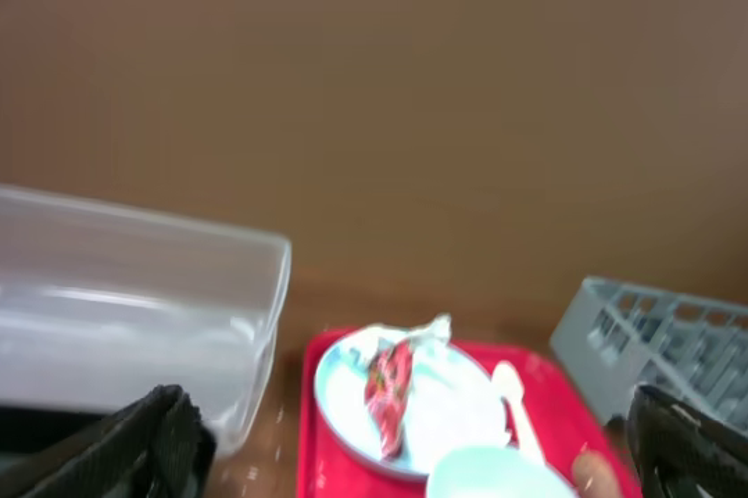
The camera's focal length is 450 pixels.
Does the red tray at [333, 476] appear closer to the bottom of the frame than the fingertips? Yes.
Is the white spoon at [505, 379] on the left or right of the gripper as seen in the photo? Right.
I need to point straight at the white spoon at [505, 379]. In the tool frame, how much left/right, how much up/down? You'd move 10.4 cm to the right and 27.9 cm down.
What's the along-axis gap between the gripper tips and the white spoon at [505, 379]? The white spoon at [505, 379]: 31.7 cm.
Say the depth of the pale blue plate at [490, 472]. I'd say 34.4 cm.
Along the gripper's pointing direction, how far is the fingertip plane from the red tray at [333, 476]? That'd be 16.5 cm.
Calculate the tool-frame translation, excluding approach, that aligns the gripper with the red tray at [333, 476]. The alignment correction needed for the red tray at [333, 476] in the end effector's frame is 6.1 cm to the left and 24.0 cm down.
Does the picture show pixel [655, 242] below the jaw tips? No.
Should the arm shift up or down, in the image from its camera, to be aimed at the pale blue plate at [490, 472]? Down, in its own frame.
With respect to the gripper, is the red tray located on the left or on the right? My answer: left.
